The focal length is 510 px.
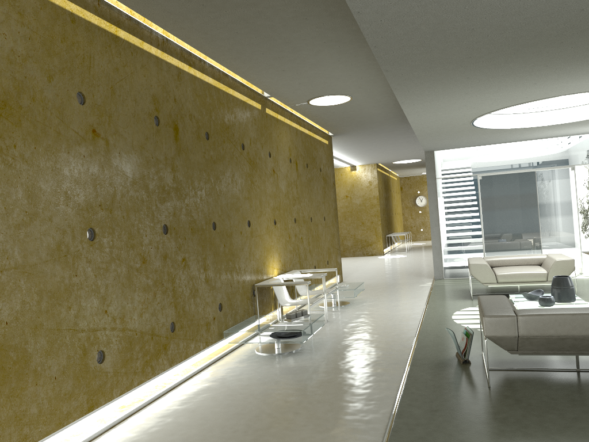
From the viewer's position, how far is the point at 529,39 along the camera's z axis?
13.1 feet

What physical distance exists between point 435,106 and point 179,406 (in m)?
4.43

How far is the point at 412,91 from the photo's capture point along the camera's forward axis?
535cm

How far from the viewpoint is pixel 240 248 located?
627 centimetres

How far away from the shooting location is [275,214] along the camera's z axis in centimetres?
758

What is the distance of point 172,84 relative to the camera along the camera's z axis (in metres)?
5.00

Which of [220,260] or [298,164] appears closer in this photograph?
[220,260]

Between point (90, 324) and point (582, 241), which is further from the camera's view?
point (582, 241)

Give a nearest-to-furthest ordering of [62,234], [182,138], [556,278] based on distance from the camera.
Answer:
[62,234], [182,138], [556,278]

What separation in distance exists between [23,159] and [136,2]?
5.68ft

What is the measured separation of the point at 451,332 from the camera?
4841mm

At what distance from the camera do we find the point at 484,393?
3.91 m

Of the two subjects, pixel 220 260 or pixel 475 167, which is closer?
pixel 220 260

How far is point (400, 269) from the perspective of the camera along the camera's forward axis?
1328 centimetres

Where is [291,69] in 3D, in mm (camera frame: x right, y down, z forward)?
(-39, -1862, 6292)

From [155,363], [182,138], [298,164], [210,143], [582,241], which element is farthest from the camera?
[582,241]

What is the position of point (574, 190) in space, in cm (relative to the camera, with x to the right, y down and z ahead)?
(545, -59, 991)

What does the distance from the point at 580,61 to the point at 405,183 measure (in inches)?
835

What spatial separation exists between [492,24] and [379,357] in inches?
126

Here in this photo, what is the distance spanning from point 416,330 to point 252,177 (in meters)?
2.86

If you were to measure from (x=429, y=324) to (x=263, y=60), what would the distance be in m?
3.81

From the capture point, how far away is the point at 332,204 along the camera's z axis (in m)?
11.2

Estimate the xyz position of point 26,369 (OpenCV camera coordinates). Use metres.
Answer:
(-1.63, 0.90, 3.10)
